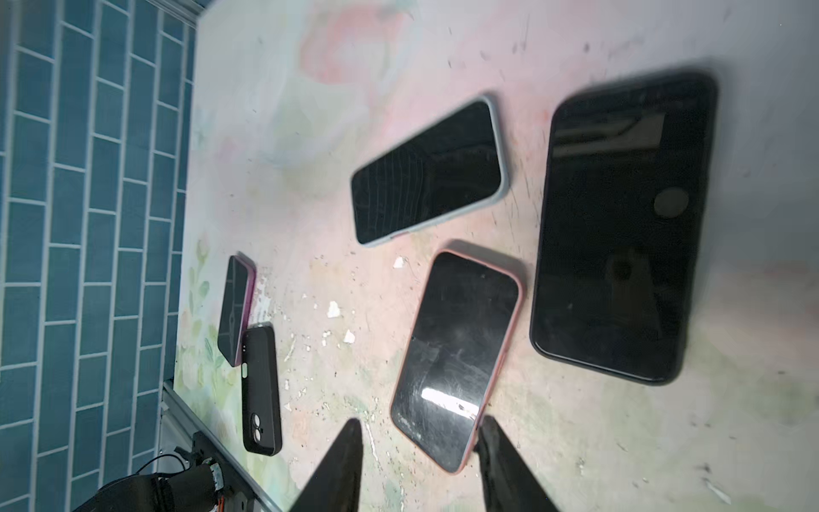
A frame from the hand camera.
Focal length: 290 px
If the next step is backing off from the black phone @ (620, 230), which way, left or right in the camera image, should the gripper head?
Left
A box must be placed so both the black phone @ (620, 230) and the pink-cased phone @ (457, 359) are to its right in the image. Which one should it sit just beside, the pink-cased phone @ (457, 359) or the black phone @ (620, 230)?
The pink-cased phone
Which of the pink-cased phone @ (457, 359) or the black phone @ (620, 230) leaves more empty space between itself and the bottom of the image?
The black phone
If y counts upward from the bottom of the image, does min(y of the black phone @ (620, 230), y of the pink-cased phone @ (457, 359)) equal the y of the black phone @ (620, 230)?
No
